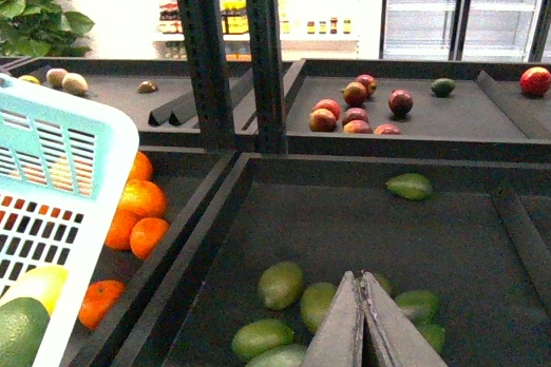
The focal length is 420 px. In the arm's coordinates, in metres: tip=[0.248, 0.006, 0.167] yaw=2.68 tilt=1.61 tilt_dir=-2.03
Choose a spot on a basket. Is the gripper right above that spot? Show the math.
Basket: at (54, 150)
Going straight down, the gripper lands at: (346, 283)
Offset right in the picture ≈ -0.282 m
Offset up in the picture ≈ 0.321 m
Picture right, in the arm's axes = (cos(yaw), sin(yaw)) = (cos(2.68), sin(2.68)) = (-0.895, 0.445)
Picture up, in the arm's axes = (-sin(yaw), cos(yaw)) = (-0.445, -0.895)
Move = offset right × picture right + offset up × picture up = -0.282 × (-0.895, 0.445) + 0.321 × (-0.445, -0.895) = (0.110, -0.413) m
Goal = tip + move = (0.248, 0.006) + (0.110, -0.413) = (0.358, -0.407) m
Length of the move = √(0.110² + (-0.413)²) = 0.427 m
Lined up (within 0.02 m)? 0.427 ≥ 0.02, so no
